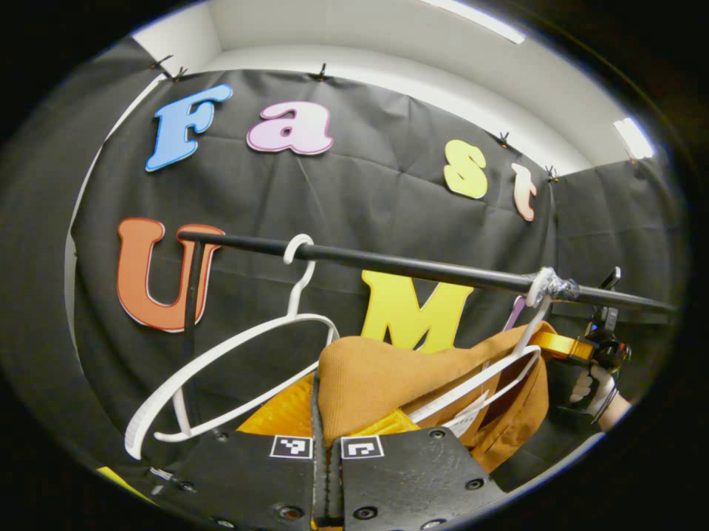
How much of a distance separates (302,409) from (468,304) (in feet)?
2.054

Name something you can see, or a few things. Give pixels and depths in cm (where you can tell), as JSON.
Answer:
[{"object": "black rail", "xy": [420, 271], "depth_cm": 17.2}, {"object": "empty hanger", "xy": [228, 369]}, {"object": "white hanger", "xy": [487, 376]}, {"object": "brown garment", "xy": [376, 380], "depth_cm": 10.5}]

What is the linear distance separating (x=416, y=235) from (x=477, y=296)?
0.274m

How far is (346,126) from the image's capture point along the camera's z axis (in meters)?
0.535

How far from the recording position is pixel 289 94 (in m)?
0.495

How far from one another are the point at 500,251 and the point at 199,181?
876 mm

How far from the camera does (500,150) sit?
675mm

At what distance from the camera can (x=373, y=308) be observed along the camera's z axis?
20.79 inches

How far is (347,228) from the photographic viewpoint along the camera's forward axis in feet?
1.747

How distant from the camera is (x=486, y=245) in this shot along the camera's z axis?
63.7cm

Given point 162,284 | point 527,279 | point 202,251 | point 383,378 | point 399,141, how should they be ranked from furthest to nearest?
1. point 399,141
2. point 162,284
3. point 202,251
4. point 527,279
5. point 383,378

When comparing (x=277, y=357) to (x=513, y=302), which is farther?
(x=513, y=302)

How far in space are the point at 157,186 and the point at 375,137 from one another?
1.931ft

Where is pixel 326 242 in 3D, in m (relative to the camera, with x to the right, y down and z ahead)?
(-0.063, -0.059, 0.519)

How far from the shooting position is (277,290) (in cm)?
48.9

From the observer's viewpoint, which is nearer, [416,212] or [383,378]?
[383,378]

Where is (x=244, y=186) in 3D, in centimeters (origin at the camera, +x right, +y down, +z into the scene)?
(-24.8, -20.8, 47.2)

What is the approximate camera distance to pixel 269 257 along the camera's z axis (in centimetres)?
48.6
